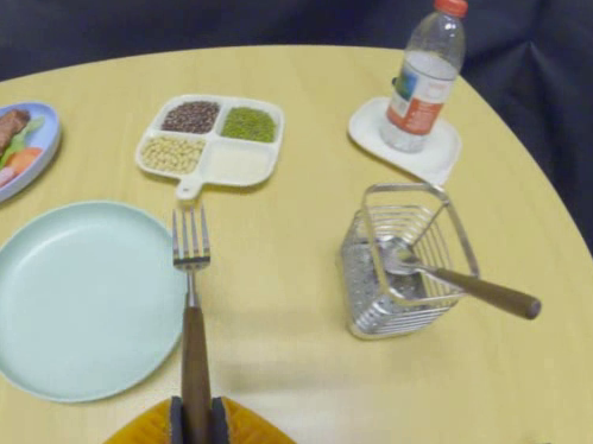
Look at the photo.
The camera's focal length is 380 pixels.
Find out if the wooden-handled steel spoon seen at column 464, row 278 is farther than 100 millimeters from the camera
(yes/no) Yes
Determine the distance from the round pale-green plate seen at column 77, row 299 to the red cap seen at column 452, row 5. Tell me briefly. About 485 millimeters apart.
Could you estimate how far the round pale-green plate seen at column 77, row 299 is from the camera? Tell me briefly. I'd estimate 294 millimeters.
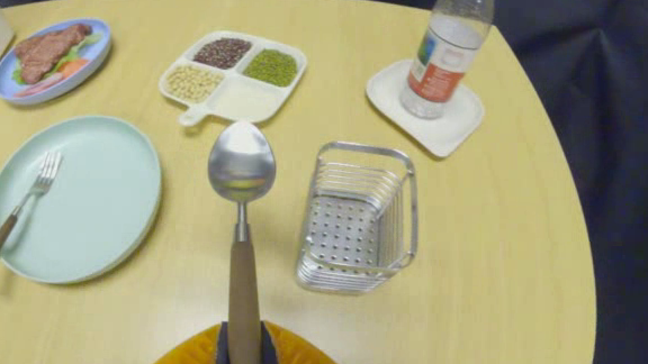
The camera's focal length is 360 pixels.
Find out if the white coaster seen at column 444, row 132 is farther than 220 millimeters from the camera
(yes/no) Yes
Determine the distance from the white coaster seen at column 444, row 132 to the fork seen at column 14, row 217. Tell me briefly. About 492 millimeters apart.
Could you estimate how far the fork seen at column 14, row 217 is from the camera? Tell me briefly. I'd estimate 260 millimeters.
